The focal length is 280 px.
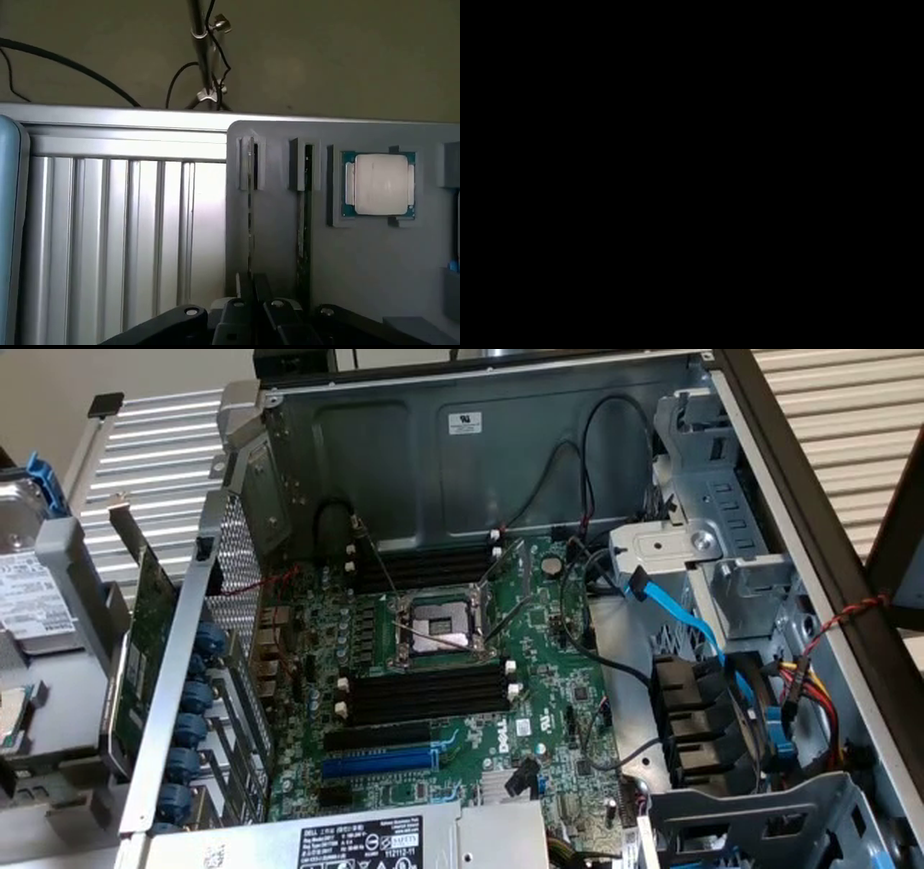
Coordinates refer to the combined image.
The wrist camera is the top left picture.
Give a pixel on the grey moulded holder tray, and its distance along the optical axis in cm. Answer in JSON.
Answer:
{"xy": [374, 273], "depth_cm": 20.4}

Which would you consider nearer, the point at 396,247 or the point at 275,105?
the point at 396,247

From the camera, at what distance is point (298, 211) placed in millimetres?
200

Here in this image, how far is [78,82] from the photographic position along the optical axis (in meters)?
1.042

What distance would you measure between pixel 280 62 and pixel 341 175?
986mm

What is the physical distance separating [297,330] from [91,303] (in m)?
0.176

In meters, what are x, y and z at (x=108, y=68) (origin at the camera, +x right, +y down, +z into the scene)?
(-0.450, -0.401, 1.049)

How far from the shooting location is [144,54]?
105.6 cm

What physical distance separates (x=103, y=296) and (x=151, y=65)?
1.006m

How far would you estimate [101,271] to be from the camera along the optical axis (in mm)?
206

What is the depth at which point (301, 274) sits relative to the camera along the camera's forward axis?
0.196 m

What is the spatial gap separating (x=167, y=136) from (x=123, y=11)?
1095 mm

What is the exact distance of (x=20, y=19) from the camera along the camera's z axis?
1.038 meters

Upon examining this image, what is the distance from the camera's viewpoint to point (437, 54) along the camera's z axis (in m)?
1.109

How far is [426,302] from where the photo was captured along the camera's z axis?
20.5cm

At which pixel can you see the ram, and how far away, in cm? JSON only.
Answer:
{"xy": [249, 208], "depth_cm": 19.9}

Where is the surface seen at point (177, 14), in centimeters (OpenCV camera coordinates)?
(-19.9, -61.5, 106.6)

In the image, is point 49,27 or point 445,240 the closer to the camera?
point 445,240

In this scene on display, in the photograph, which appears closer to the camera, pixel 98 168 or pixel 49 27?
pixel 98 168
